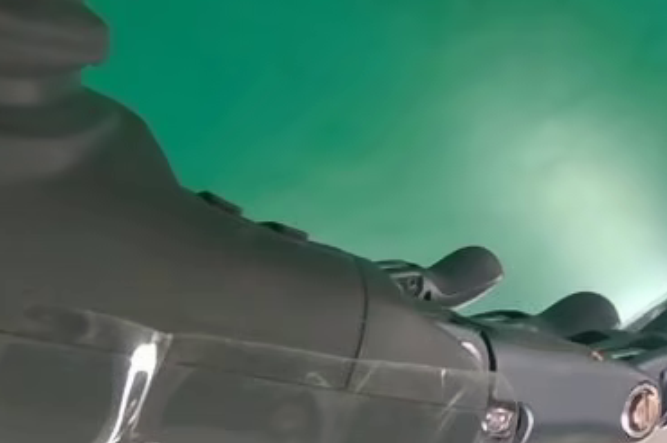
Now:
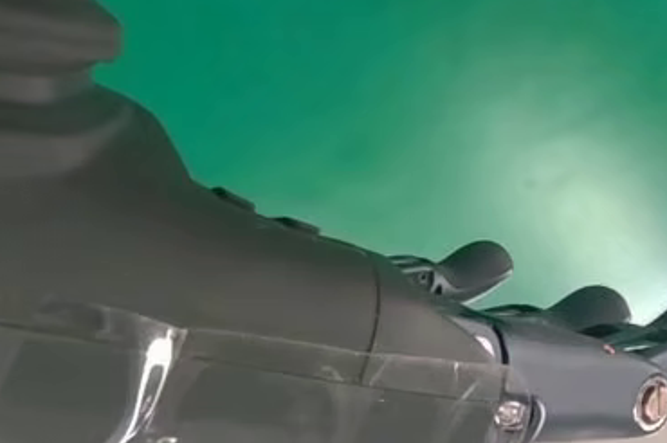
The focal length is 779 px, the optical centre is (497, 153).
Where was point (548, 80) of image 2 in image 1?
[534, 62]
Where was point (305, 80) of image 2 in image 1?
[280, 62]
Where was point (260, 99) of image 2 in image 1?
[234, 83]
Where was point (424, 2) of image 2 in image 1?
out of view
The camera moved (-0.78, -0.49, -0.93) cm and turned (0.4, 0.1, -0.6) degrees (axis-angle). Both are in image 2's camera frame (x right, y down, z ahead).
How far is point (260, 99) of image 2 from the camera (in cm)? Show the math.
Same point in image 1: (234, 83)
Lens distortion: small
Corrected for the turn = (234, 83) rotated by (-0.4, -0.1, 0.6) degrees = (233, 86)
Disparity in x = 233 - 260 = -27 px
Pixels from centre = 233 - 497 = -264 px
Depth = (focal length * move right - pixels from centre * move ahead) / disparity = (779 * (-0.78) - (-264) * (-0.93)) / (-27) = (-607.62 - 245.52) / (-27) = -853.14 / (-27) = 31.6 cm
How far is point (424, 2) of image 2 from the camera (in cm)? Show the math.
Same point in image 1: out of view, so can't triangulate
Depth by eye ~ 30.4 cm
